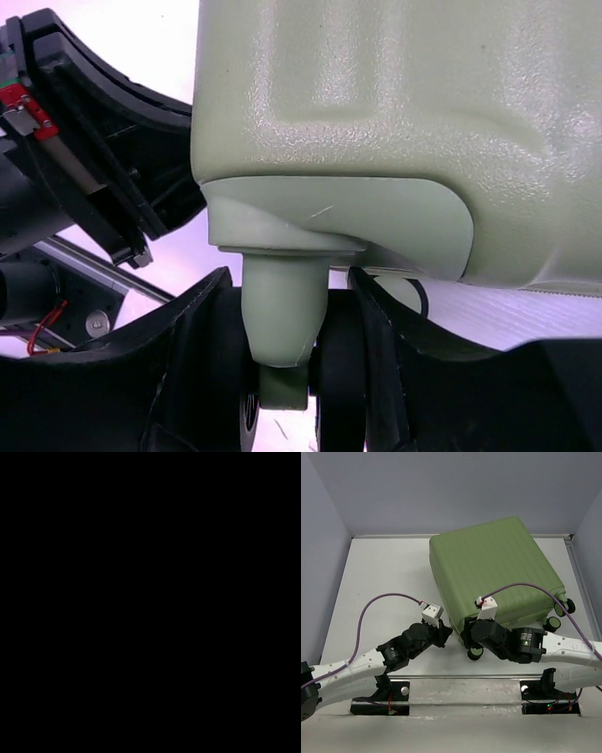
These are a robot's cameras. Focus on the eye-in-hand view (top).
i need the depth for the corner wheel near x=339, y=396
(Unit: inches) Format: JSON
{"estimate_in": 3.9}
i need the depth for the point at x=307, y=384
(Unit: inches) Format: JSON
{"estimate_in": 4.2}
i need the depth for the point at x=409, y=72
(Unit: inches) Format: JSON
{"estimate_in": 3.3}
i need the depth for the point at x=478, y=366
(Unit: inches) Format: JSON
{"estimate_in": 1.7}
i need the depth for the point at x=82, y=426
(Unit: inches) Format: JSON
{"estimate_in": 2.1}
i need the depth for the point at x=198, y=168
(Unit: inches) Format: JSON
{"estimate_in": 3.5}
